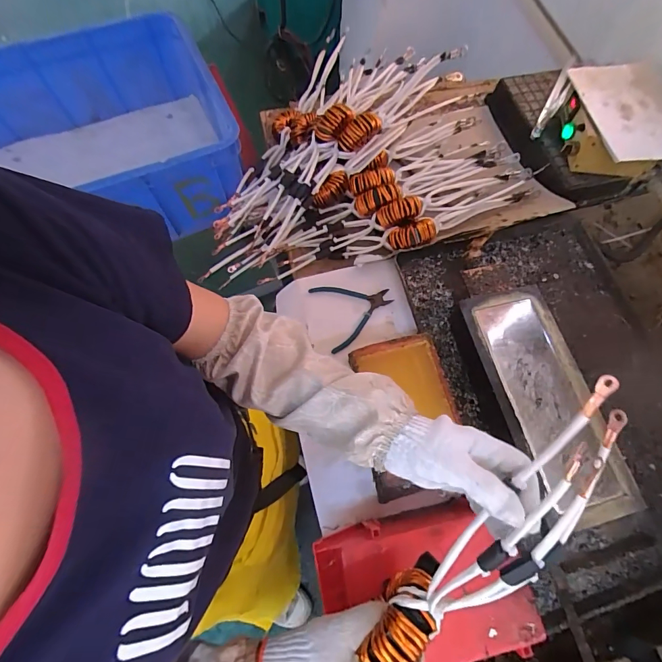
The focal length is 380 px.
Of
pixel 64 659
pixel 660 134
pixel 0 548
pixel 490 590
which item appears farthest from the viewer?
pixel 660 134

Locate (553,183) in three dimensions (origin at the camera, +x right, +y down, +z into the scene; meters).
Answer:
(0.458, -0.304, 0.742)

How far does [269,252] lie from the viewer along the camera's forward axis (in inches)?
29.80

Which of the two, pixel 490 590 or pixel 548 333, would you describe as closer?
pixel 490 590

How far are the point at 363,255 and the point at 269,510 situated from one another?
1.478 feet

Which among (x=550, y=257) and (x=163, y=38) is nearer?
(x=550, y=257)

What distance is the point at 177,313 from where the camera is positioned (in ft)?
1.07

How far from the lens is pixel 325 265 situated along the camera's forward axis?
2.413ft

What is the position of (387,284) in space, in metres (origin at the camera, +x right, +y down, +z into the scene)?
(0.106, -0.089, 0.698)

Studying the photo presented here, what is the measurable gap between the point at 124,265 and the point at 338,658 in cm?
36.9

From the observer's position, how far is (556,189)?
2.450ft

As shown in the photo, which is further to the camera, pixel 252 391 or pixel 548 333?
pixel 548 333

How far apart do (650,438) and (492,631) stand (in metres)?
0.40

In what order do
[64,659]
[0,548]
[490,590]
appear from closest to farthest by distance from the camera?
[0,548], [64,659], [490,590]

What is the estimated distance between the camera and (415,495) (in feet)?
1.90

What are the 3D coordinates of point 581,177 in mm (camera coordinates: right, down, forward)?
(504, -309, 720)

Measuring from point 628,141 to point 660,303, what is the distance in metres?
0.31

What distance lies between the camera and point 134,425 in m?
0.23

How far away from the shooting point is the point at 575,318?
2.208 ft

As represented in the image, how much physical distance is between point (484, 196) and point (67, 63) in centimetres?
91.5

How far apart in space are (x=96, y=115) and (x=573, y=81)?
106.1 centimetres

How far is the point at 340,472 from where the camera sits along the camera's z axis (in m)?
0.59

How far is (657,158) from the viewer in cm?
62.5
